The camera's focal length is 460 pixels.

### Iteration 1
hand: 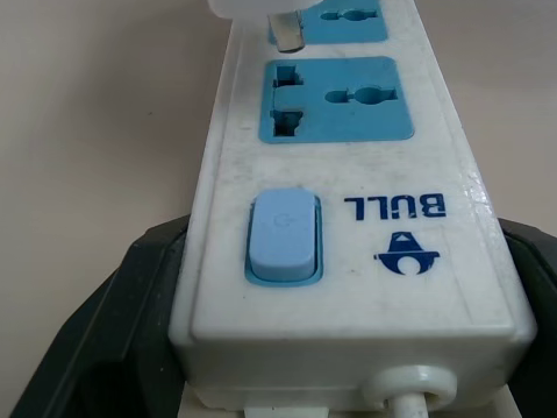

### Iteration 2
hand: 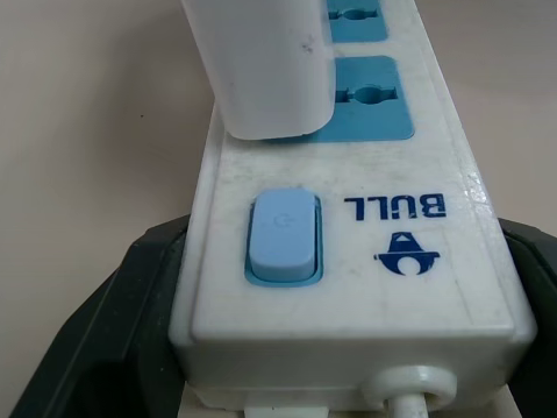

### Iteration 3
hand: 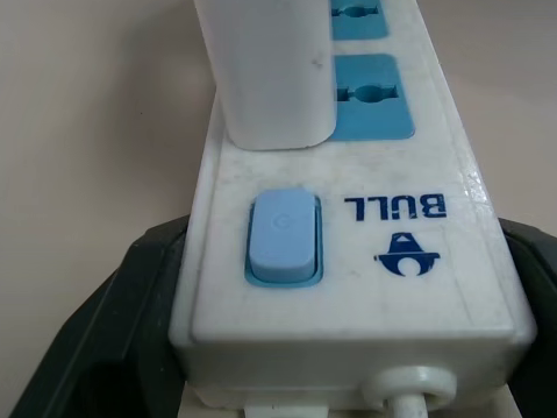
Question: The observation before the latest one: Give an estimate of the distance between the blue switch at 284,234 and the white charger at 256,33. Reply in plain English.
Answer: Close to 3.3 centimetres.

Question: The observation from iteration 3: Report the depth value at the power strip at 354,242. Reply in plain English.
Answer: 7.8 centimetres, roughly.

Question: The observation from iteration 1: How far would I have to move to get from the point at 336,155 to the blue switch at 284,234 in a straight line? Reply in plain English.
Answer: I'd say 2.5 centimetres.

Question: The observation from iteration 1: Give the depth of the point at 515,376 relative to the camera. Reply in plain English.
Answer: 7.5 centimetres, roughly.

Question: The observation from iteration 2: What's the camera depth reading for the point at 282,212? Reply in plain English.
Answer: Its depth is about 7.9 centimetres.

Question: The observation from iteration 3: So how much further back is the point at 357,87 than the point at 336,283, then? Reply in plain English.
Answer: Something like 2.9 centimetres.

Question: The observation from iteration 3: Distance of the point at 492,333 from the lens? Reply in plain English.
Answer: Roughly 6.6 centimetres from the viewpoint.

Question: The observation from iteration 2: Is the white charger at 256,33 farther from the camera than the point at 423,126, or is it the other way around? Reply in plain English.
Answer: The point at 423,126 is the more distant one.

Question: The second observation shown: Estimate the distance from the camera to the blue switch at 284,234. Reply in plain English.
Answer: The camera is 7.6 centimetres from the blue switch at 284,234.

